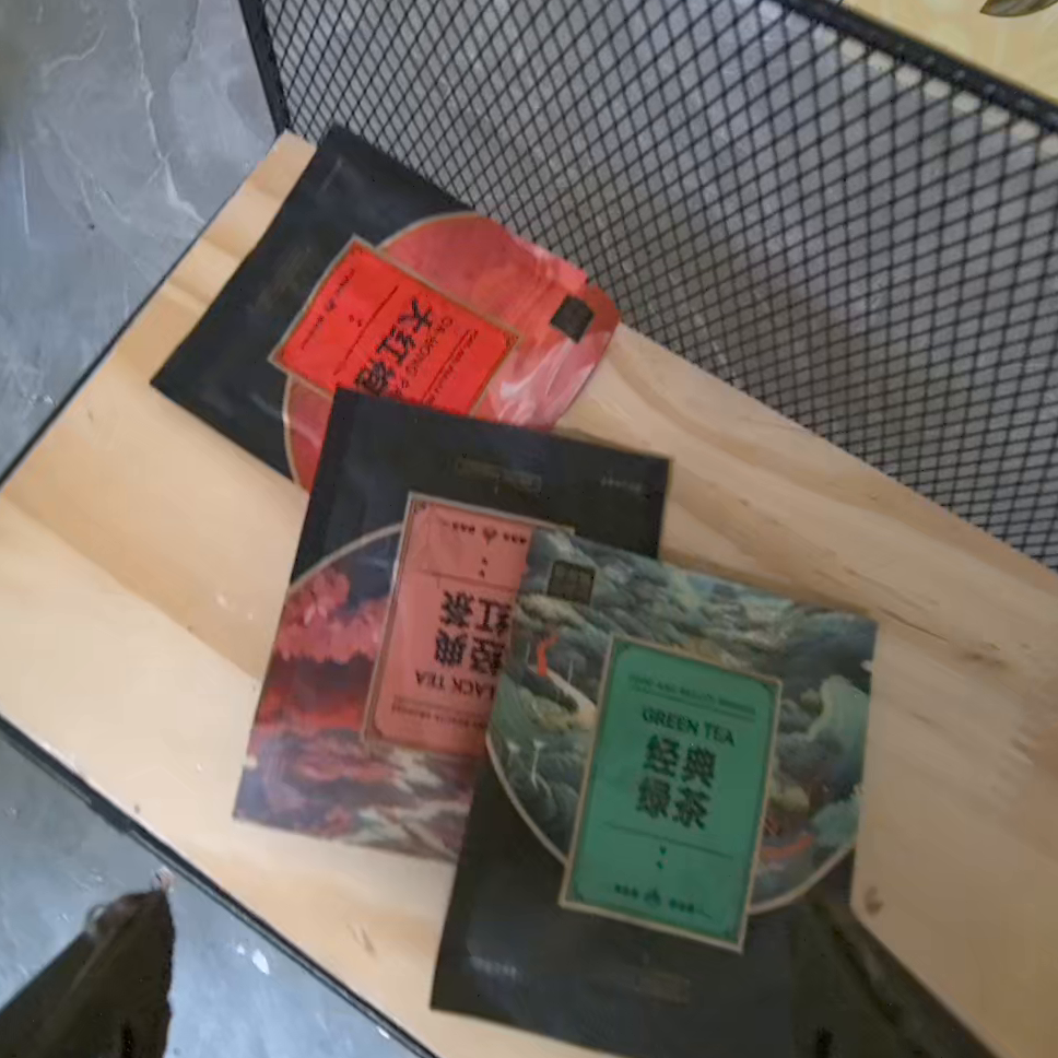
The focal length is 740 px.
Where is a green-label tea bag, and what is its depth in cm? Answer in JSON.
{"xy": [667, 764], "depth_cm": 15.1}
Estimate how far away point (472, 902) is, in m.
0.146
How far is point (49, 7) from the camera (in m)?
0.418
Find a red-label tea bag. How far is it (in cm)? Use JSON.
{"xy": [388, 343], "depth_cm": 17.7}
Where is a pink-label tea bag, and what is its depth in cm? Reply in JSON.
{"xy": [404, 649], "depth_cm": 15.8}
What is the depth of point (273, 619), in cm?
16.5
